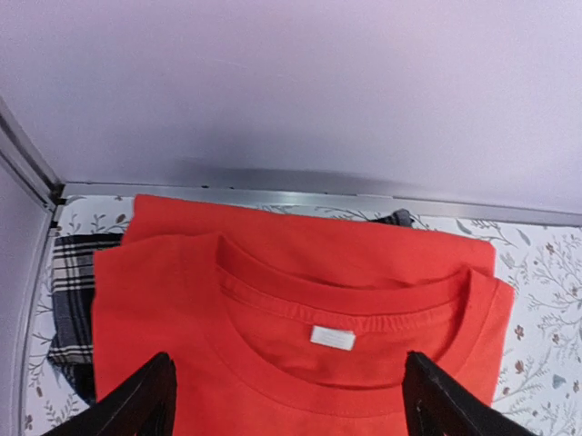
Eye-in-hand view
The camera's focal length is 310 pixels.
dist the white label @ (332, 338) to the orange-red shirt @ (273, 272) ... 5.6 centimeters.
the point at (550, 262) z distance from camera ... 31.0 centimeters.
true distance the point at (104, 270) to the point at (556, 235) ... 52.9 centimeters.
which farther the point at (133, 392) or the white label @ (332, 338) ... The white label @ (332, 338).
